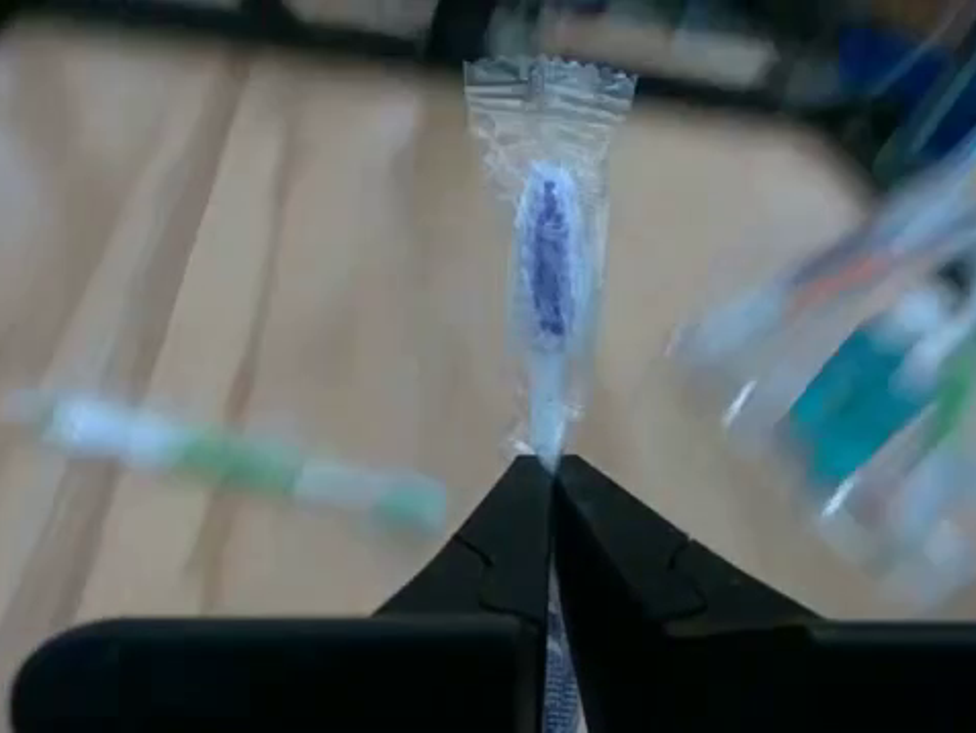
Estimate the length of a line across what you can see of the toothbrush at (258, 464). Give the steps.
True size ≈ 19.1 cm
Endpoints: (8, 409), (445, 505)
Size in pixels = √((445 - 8)² + (505 - 409)²) = 447 px
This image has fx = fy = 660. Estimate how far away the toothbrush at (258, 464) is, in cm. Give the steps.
Distance = focal length × true size / size in pixels = 660 × 19.1 / 447 = 28.2 cm
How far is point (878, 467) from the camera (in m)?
0.354
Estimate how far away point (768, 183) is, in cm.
54.8
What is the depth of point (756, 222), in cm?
50.3
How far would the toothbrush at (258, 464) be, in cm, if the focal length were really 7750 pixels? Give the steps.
Distance = focal length × true size / size in pixels = 7750 × 19.1 / 447 = 331.2 cm
